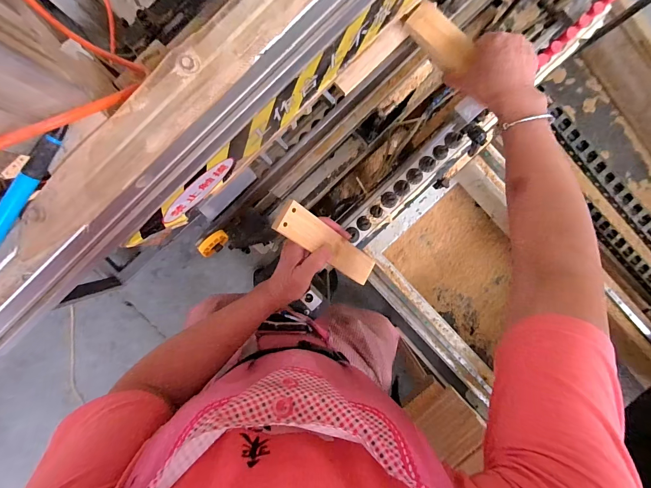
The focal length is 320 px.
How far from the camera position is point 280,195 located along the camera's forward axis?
0.63 metres

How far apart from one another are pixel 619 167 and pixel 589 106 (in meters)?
0.29

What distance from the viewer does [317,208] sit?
108.1 cm

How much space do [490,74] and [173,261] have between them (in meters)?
1.29

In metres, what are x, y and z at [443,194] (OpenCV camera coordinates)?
(0.498, -0.207, 1.346)

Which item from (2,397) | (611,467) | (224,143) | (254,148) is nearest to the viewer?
(611,467)

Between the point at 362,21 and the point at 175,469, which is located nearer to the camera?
the point at 175,469

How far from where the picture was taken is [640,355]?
1.19 metres

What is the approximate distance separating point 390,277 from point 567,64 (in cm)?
120.9

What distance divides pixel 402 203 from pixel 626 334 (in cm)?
120.1

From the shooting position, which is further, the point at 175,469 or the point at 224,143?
the point at 224,143

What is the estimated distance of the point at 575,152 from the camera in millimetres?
1051

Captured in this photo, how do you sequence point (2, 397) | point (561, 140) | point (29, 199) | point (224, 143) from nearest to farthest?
1. point (29, 199)
2. point (224, 143)
3. point (561, 140)
4. point (2, 397)

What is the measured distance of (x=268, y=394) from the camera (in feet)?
0.86

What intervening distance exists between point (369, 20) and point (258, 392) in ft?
1.24

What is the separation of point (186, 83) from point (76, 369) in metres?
1.61

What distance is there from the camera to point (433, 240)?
4.633ft

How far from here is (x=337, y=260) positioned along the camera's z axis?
0.45m

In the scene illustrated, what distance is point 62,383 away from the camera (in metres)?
1.36

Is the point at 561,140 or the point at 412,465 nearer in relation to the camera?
the point at 412,465

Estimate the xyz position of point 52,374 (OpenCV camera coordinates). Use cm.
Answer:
(-113.9, 54.4, 133.5)

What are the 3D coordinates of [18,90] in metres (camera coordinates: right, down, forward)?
(-0.194, -0.097, 0.201)

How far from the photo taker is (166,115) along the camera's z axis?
0.24 m
